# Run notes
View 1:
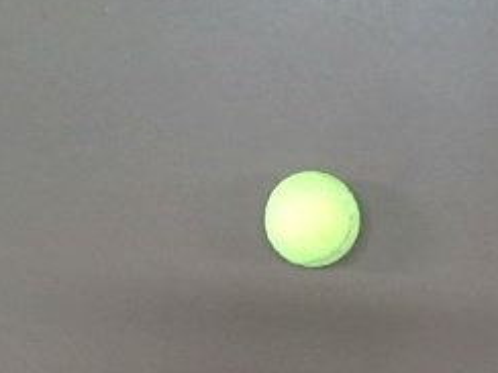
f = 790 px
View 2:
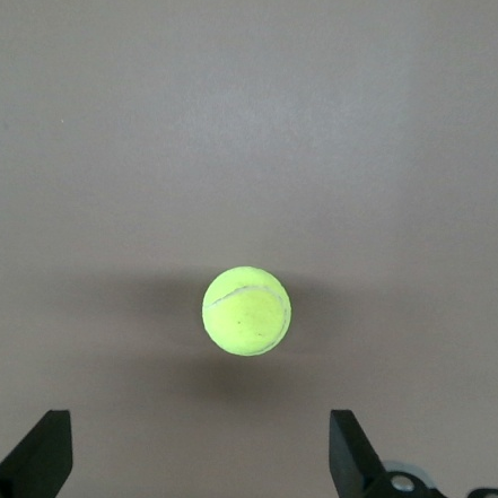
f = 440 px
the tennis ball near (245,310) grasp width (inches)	2.5
